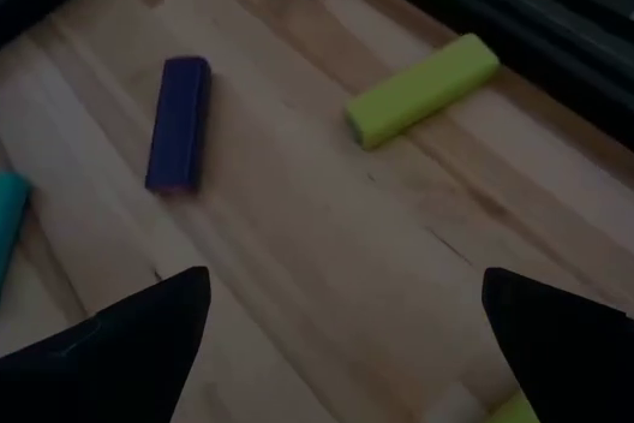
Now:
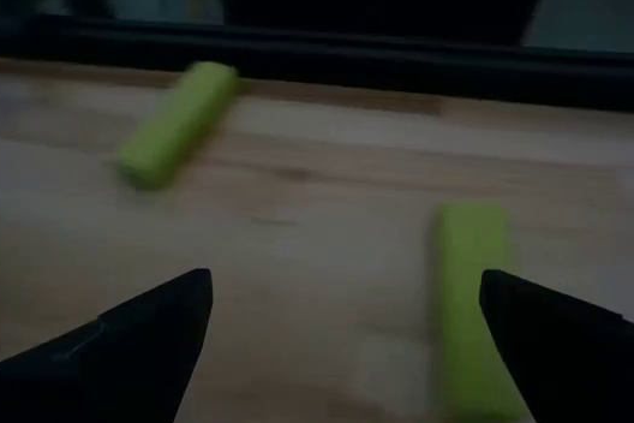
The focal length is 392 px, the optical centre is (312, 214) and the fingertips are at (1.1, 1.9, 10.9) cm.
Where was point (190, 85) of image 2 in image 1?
[447, 60]
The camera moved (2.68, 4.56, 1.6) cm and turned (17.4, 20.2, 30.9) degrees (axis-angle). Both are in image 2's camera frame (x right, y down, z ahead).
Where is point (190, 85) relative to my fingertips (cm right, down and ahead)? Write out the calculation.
Same point in image 1: (447, 60)
Lens distortion: small
With the camera's turn undone = (447, 60) rotated by (-17.4, -20.2, -30.9) degrees = (247, 177)
Disparity in y = 177 − 85 = 92 px
Pixels from centre = 177 − 214 = -37 px
Depth = (focal length × move down − pixels from centre × move ahead) / disparity = (392 × 4.56 − (-37) × 1.6) / 92 = (1787.52 − (-59.2)) / 92 = 1846.72 / 92 = 20.1 cm
Right of the camera = (x − centre x) × depth / focal length = (190 − 312) × 20.1 / 392 = -6.3 cm
Down from the camera = (y − centre y) × depth / focal length = (85 − 214) × 20.1 / 392 = -6.6 cm
Offset = (right, down, depth) − fingertips = (-6.3, -6.6, 20.1) − (1.1, 1.9, 10.9) = (-7.4, -8.5, 9.2) cm
Between the fingers? no
